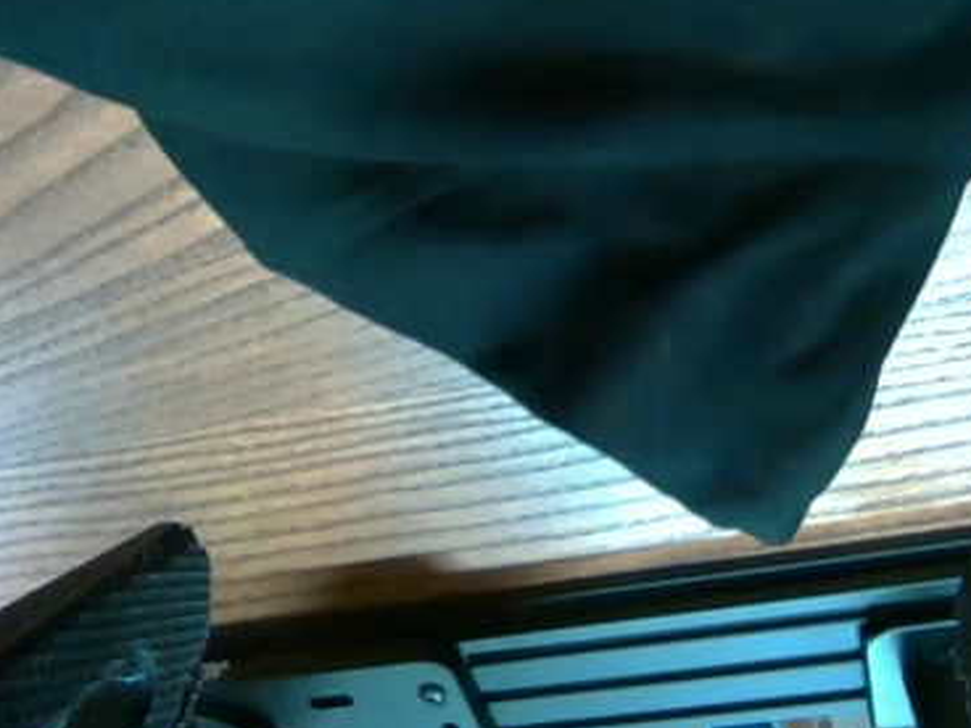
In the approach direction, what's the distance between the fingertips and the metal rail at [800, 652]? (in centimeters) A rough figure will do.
12 cm.
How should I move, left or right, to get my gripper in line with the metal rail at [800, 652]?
Right.
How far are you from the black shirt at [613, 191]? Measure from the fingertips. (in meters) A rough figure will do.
0.13 m.
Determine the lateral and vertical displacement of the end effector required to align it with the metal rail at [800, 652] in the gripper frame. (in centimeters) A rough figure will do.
Right by 7 cm, down by 16 cm.
